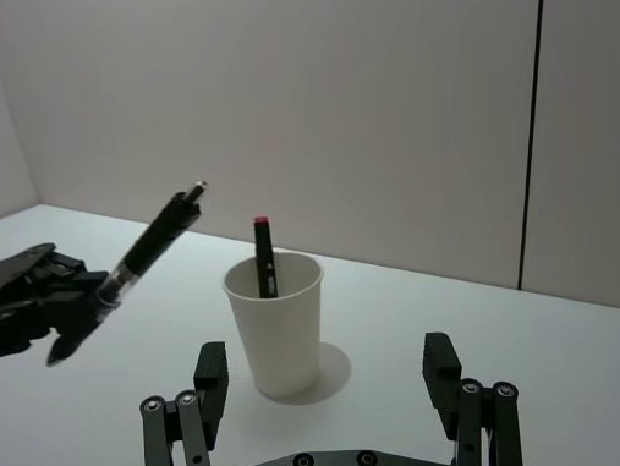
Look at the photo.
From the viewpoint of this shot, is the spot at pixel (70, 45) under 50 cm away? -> no
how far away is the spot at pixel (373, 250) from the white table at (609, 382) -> Looks like 30.7 cm.
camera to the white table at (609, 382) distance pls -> Roughly 42.7 cm.
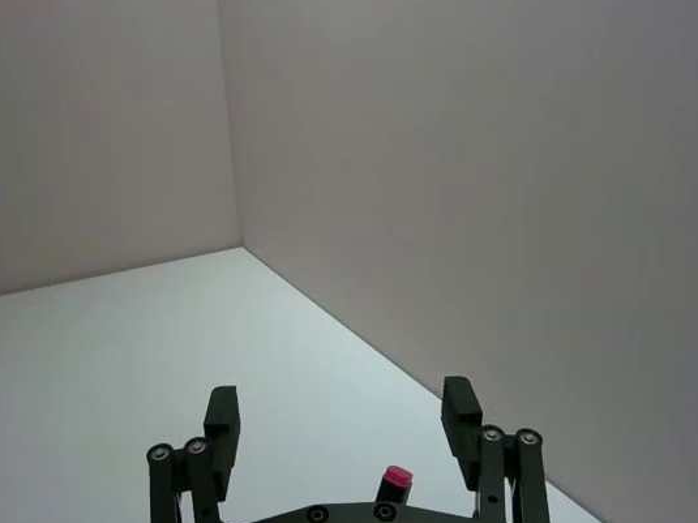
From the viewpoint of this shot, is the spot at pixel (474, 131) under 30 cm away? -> no
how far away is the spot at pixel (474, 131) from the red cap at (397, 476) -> Looks like 27.8 cm.
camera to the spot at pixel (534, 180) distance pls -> Roughly 38.3 cm.
